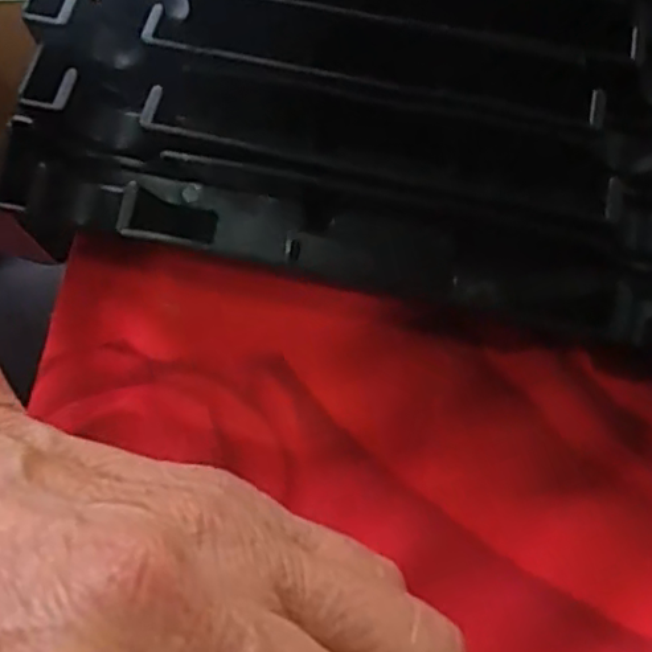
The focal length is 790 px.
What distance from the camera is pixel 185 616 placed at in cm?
11.2

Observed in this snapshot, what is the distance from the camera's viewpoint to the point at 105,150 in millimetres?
223

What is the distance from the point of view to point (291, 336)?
0.708ft

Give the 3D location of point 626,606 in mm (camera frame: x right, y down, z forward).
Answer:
(71, 66, 190)

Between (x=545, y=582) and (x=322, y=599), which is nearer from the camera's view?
(x=322, y=599)

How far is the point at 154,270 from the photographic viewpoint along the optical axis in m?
0.23

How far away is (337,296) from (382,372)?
0.03 metres

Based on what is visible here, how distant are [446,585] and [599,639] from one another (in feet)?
0.12

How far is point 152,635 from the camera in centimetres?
11.0

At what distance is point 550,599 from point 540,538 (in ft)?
0.05

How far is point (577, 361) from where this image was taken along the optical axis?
0.702 feet

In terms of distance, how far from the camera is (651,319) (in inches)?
7.95

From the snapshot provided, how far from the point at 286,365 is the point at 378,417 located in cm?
2.8

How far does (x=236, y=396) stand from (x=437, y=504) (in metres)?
0.06

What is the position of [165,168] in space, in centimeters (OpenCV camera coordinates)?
(-4.6, -4.5, 22.4)

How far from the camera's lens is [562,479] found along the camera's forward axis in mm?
203

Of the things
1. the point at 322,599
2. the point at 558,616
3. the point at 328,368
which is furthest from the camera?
the point at 328,368

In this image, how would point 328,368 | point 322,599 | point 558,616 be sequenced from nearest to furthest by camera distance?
point 322,599
point 558,616
point 328,368

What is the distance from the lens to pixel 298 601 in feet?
0.42

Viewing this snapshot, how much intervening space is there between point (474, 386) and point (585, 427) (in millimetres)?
30

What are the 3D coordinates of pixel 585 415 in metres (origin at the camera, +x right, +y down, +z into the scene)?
(0.068, 0.023, 0.209)

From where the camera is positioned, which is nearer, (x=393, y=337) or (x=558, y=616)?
(x=558, y=616)

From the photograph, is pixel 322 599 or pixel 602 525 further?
pixel 602 525
